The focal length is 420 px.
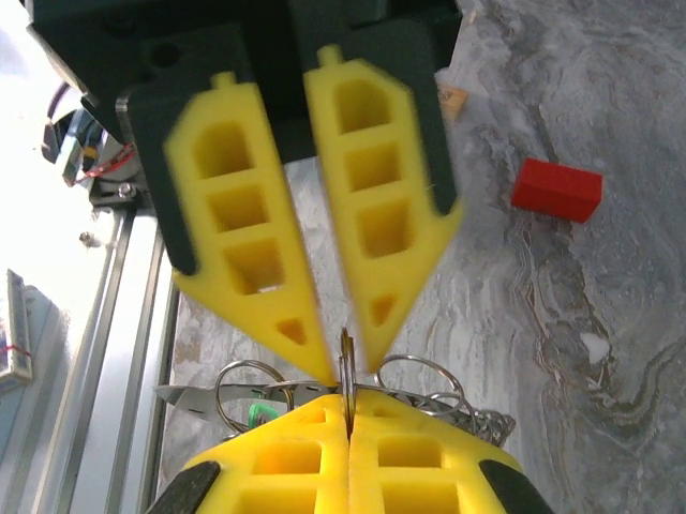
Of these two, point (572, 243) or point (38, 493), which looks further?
point (572, 243)

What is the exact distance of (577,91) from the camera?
0.425 meters

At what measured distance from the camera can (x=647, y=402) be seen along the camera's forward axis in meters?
0.266

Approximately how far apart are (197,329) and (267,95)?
0.738 feet

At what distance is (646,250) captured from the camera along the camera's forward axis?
1.067ft

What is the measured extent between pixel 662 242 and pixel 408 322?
21.7cm

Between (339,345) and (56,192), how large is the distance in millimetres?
293

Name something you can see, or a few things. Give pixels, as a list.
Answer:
- green key (258, 413)
- keyring (345, 363)
- beaded chain (472, 423)

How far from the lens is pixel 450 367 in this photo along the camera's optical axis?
11.06 inches

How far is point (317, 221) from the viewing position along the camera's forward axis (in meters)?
0.347

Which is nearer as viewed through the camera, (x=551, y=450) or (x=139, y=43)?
(x=139, y=43)

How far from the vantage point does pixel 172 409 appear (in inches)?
10.65

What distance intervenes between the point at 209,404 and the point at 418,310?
0.155 meters

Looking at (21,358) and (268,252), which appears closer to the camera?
(268,252)

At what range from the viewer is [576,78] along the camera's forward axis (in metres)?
0.435

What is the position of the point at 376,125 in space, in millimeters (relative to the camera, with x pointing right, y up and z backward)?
(7, 28, -89)

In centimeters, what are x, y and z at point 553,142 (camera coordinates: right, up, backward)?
(19.5, 10.7, -38.7)

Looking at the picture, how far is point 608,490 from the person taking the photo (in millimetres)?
241
